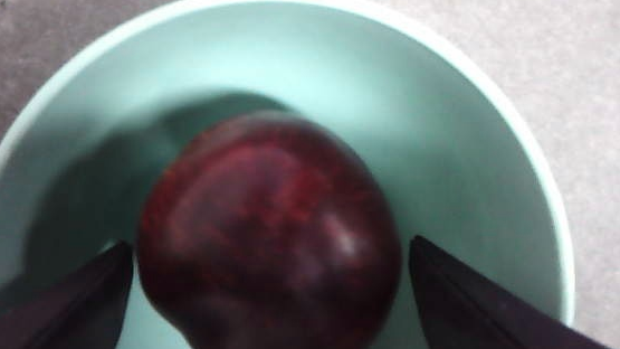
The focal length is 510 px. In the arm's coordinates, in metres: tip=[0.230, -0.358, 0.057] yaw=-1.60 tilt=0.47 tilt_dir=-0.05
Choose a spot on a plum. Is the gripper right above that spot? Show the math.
Plum: at (270, 248)
Where the gripper would land: (277, 253)
Gap right in the picture: about -0.001 m
Gap up in the picture: about 0.004 m
Picture right, in the arm's axes = (cos(yaw), sin(yaw)) = (cos(-1.60), sin(-1.60)) = (-0.029, -1.000)
Picture up, in the arm's axes = (-sin(yaw), cos(yaw)) = (1.000, -0.029)
Move = gap right * picture right + gap up * picture up = -0.001 * (-0.029, -1.000) + 0.004 * (1.000, -0.029) = (0.004, 0.001) m
Goal = tip + move = (0.230, -0.358) + (0.004, 0.001) = (0.234, -0.357) m
Length of the move = sqrt(0.004^2 + 0.001^2) = 0.004 m
Lined up (within 0.02 m)? 0.004 < 0.02, so yes
